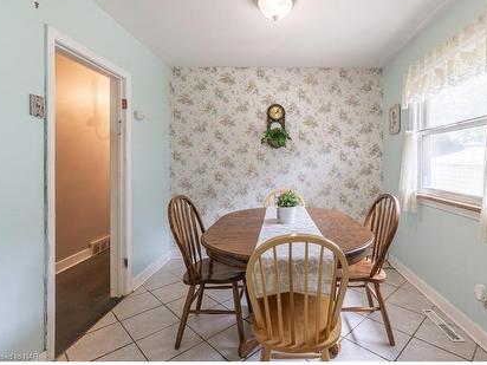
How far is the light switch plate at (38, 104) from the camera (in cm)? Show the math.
Endpoints: (37, 94), (37, 117)
True size ≈ 12.3 cm
Apparent size = 117 − 94 = 23 px
Focal length ≈ 250 px
Distance from the camera = focal length × true size / apparent size = 250 × 12.3 / 23 = 133.7 cm
